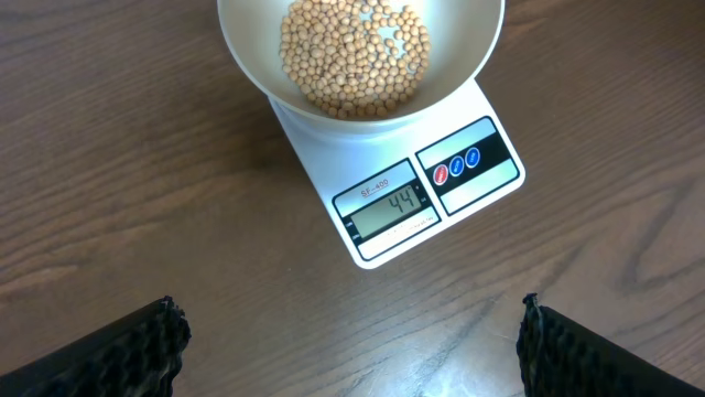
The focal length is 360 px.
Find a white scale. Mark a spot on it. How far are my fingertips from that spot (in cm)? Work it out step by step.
Where the fingertips would meet: pixel (352, 326), depth ≈ 9.5 cm
White scale: pixel (404, 181), depth ≈ 27.3 cm
Forward = object depth − fingertip depth = 27.3 − 9.5 = 17.8 cm
Right of the fingertips ≈ 3.8 cm
Down from the fingertips ≈ -4.7 cm
Straight-line distance = √(forward² + right² + down²) = √(17.8² + 3.8² + (-4.7)²) = 18.8 cm
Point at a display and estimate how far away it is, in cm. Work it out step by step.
Location: (400, 204)
Edge pixels: (356, 226), (417, 195)
Size in pixels = √((417 − 356)² + (226 − 195)²) = 68 px
Real size ≈ 5.2 cm
Distance = focal length × real size / size in pixels = 360 × 5.2 / 68 = 27.5 cm
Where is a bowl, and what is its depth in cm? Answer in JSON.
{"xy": [461, 21], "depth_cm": 24.0}
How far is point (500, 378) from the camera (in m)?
0.268
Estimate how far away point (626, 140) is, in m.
0.297
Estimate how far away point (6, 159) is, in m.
0.296
